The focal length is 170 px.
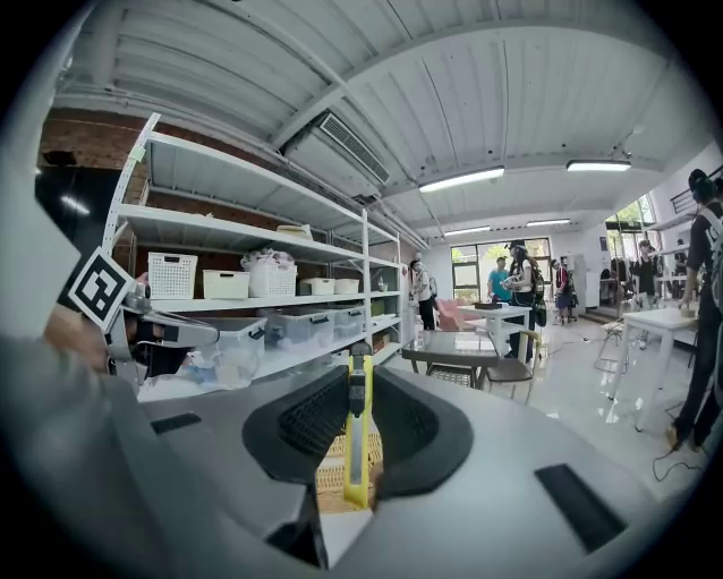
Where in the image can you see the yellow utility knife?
(356, 436)

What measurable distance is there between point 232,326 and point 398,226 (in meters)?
3.662

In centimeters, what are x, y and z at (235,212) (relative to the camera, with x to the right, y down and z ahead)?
(-116.2, -70.5, 129.0)

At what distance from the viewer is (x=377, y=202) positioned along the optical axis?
8.904 feet

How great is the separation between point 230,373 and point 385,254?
329.8 centimetres

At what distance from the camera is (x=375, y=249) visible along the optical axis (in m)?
3.430

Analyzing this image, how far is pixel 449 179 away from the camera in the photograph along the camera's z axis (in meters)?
1.924

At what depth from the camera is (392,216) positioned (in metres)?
3.236

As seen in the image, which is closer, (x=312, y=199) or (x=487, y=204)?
(x=312, y=199)

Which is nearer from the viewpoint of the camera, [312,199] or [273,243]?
[273,243]

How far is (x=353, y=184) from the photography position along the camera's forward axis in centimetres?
221.8

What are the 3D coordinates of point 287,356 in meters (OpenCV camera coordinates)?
(-0.533, 0.481, 1.133)

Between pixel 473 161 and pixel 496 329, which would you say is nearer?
pixel 496 329

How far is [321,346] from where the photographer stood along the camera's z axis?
1.317m

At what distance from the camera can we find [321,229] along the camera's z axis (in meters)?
2.123

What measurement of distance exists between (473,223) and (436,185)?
8.388ft

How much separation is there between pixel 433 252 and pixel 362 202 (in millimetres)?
3256

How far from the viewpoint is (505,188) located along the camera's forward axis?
2.331 m
